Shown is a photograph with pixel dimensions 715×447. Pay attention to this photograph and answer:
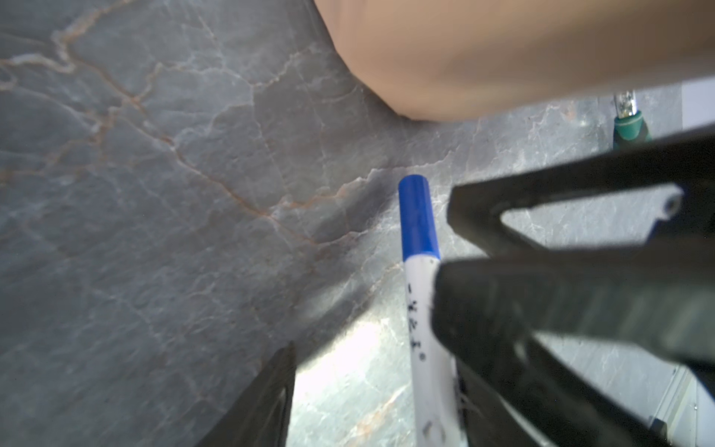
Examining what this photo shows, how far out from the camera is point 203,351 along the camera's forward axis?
0.09 metres

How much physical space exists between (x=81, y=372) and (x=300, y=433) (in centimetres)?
7.5

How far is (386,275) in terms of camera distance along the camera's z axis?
0.12m

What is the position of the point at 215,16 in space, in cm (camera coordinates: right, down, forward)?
(-4.8, -6.2, 8.2)

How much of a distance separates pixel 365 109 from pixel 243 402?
0.11 metres

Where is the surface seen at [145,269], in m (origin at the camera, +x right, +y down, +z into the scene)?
(-0.066, 0.014, 0.077)

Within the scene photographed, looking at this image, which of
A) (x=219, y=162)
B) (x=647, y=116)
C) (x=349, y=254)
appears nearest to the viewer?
(x=219, y=162)

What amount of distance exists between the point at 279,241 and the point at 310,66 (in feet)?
0.21

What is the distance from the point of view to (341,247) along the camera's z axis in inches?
4.21

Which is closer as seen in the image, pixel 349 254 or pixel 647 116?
pixel 349 254

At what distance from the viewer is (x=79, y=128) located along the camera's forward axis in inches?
2.71

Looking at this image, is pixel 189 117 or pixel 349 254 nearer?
pixel 189 117

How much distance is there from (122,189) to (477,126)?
0.16 meters

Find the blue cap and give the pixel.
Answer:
(418, 216)

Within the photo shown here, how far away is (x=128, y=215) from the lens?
0.07 m

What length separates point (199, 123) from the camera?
81mm

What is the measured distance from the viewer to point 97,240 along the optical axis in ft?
0.23

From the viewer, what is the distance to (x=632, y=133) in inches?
8.31

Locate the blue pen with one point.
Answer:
(423, 329)
